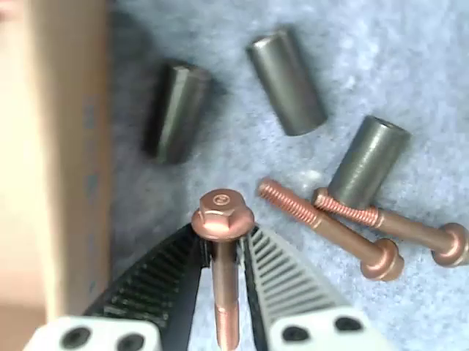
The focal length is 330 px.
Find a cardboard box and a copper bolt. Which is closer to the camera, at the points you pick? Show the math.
Cardboard box: pixel (56, 129), depth: about 7.7 cm
Copper bolt: pixel (382, 263), depth: about 14.7 cm
Comparison: 7.7 < 14.7
Answer: cardboard box
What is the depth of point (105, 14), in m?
0.105
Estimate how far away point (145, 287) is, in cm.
9.1
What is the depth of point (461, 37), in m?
0.116
